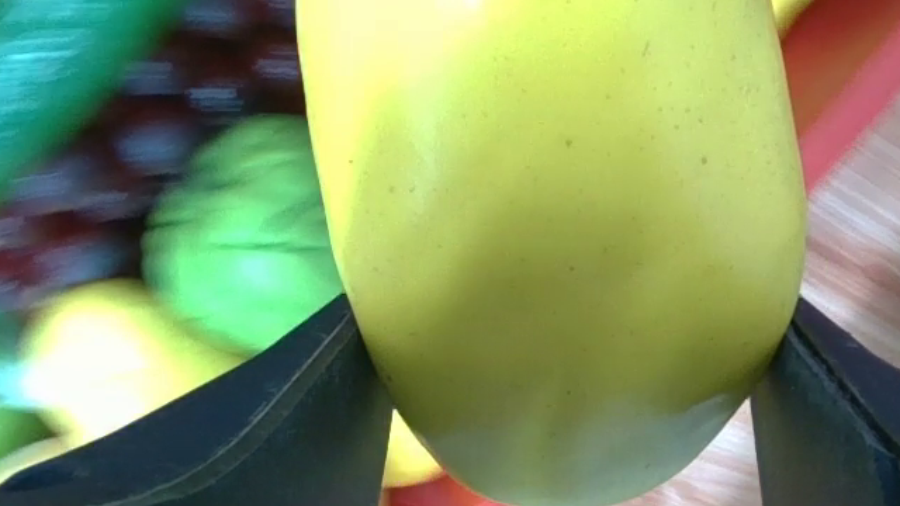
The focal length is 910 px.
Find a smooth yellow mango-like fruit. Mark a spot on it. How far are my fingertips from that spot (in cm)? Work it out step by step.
Where the fingertips would meet: pixel (562, 301), depth ≈ 14.9 cm
Smooth yellow mango-like fruit: pixel (544, 73), depth ≈ 9.2 cm
Ahead = object depth - fingertip depth = 9.2 - 14.9 = -5.7 cm
Right of the fingertips ≈ -0.2 cm
Down from the fingertips ≈ -3.0 cm
Straight-line distance = √(ahead² + right² + down²) = √((-5.7)² + (-0.2)² + (-3.0)²) = 6.4 cm
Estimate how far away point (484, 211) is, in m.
0.099
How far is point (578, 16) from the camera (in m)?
0.090
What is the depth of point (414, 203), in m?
0.102
